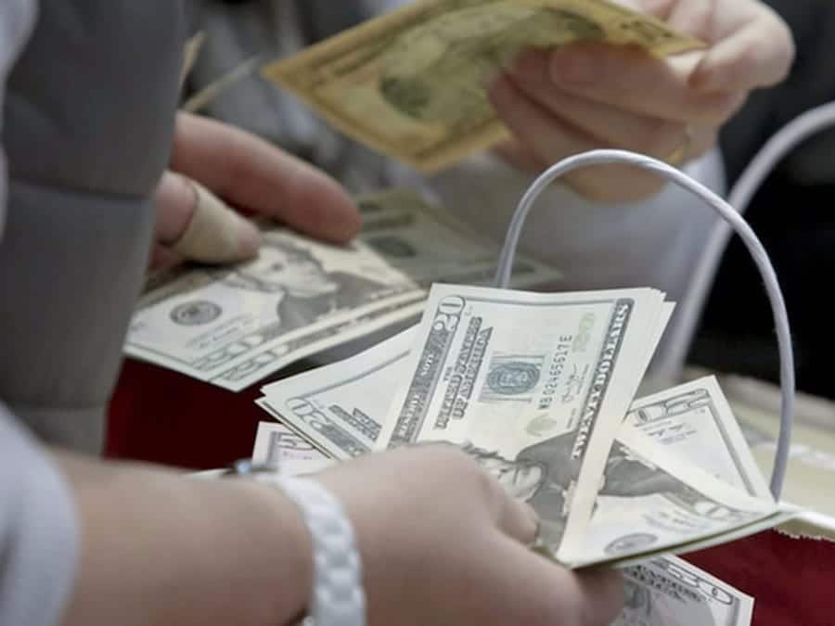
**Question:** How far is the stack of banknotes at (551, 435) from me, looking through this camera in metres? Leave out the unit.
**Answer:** 0.588

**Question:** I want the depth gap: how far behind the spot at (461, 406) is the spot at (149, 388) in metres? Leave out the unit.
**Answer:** 0.147

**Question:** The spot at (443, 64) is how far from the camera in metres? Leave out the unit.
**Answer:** 0.783

